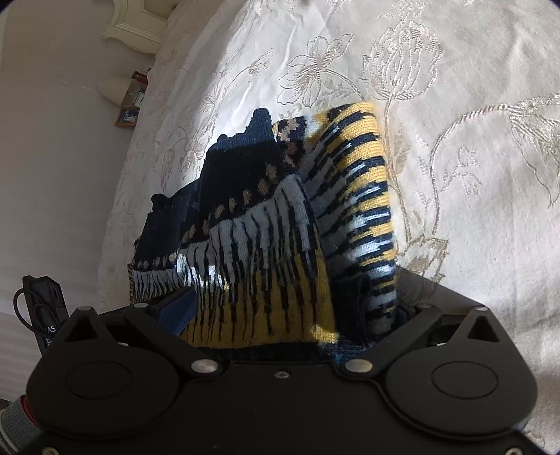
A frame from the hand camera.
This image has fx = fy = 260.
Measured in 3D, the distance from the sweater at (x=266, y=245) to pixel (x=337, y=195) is 59 mm.
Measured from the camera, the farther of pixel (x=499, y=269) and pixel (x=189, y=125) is pixel (x=189, y=125).
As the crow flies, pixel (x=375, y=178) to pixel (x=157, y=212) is 320 mm.
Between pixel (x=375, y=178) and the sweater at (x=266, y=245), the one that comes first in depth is pixel (x=375, y=178).
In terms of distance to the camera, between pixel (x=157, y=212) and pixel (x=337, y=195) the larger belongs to pixel (x=157, y=212).
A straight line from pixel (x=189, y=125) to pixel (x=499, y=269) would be 371 mm long.
